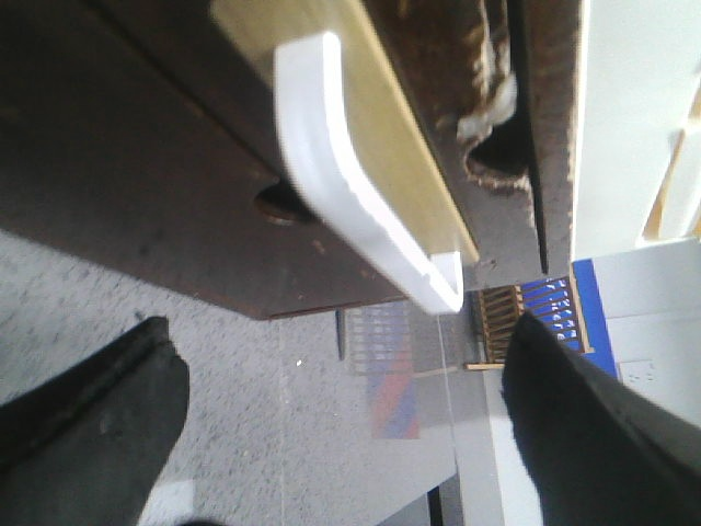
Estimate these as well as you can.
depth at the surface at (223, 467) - 31.5 cm
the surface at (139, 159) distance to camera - 16.2 cm
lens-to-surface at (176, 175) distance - 17.2 cm
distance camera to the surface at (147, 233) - 21.8 cm
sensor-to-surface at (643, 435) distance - 7.1 cm
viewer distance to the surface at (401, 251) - 15.3 cm
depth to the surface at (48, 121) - 14.3 cm
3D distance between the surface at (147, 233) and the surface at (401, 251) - 11.7 cm
